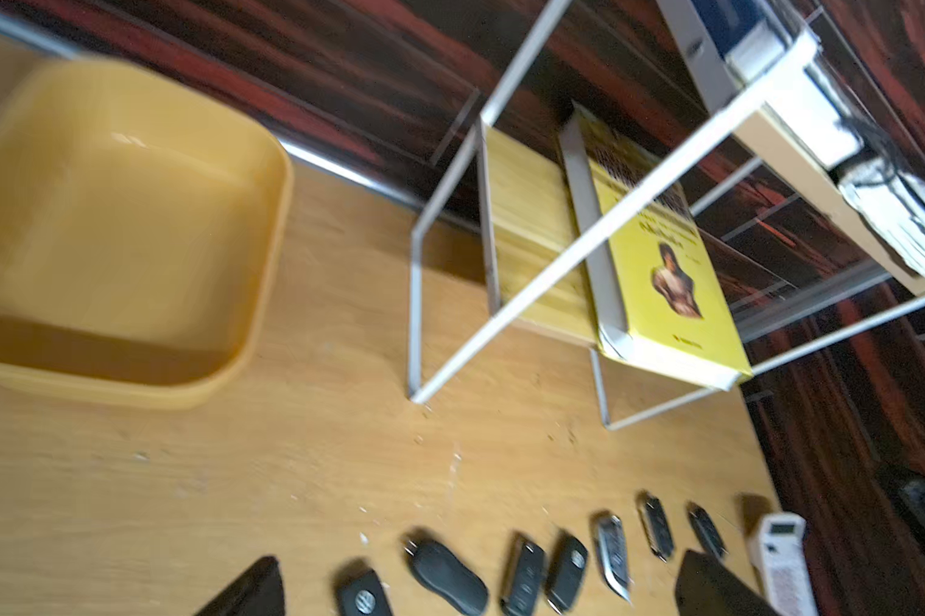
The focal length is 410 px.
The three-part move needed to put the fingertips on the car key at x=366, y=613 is 81 mm to the left, 216 mm down and 123 mm forward.
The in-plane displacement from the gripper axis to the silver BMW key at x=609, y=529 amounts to 152 mm to the right and 302 mm down.
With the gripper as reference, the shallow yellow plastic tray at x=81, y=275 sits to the left.
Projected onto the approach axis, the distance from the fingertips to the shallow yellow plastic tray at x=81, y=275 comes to 234 mm.
